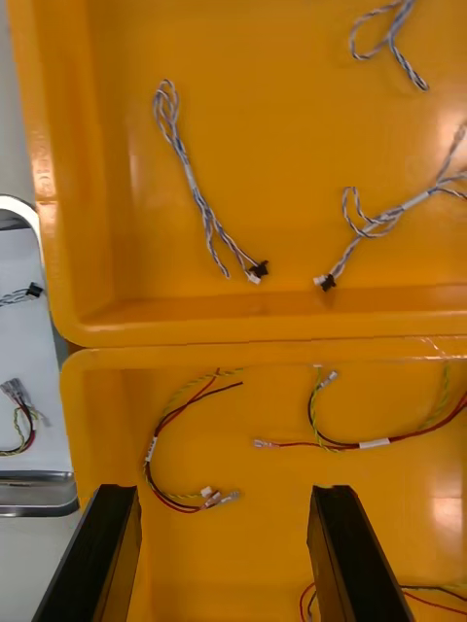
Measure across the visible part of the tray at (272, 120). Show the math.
Physical size ≈ 26.4 cm
Edges: (33, 173), (436, 173)
Apparent size = 436 − 33 = 403 px
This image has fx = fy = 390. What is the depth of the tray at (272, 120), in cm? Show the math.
Distance from the camera = focal length × physical size / apparent size = 390 × 26.4 / 403 = 25.5 cm
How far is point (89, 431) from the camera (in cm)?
25.8
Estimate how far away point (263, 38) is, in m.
0.259
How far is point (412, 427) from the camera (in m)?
0.302
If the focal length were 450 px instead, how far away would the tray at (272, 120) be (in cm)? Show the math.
Distance from the camera = focal length × physical size / apparent size = 450 × 26.4 / 403 = 29.5 cm
